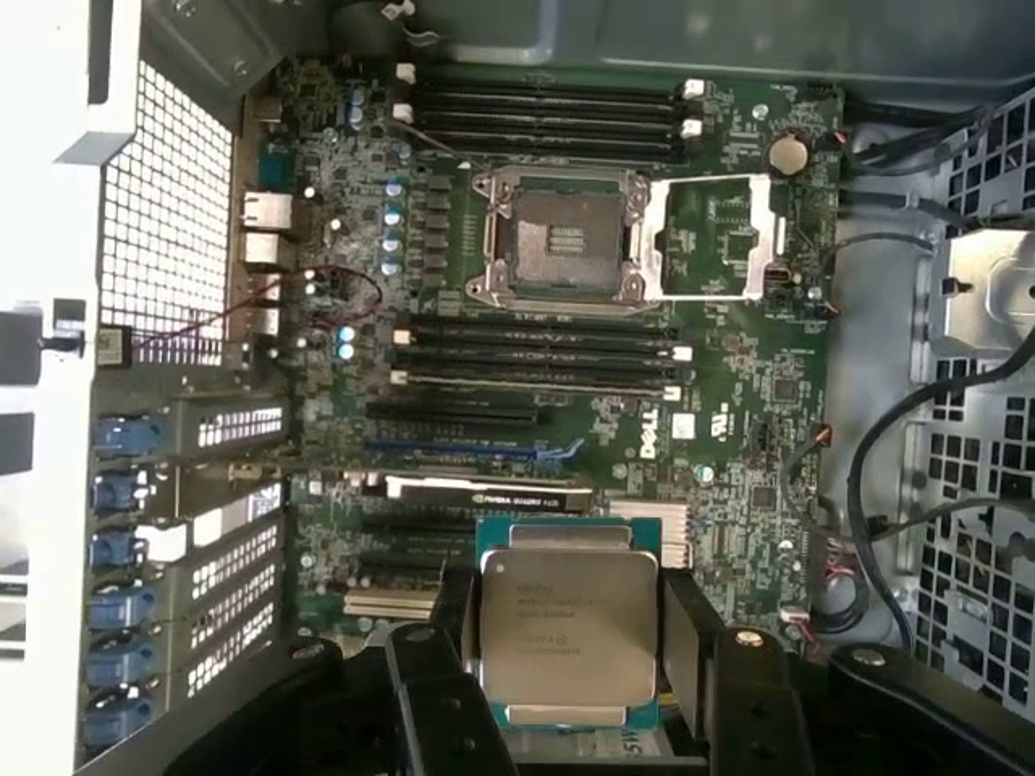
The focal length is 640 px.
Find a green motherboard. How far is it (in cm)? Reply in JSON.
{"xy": [573, 314], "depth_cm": 34.0}
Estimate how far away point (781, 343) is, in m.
0.342
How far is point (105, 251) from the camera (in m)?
0.218
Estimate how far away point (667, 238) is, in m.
0.339
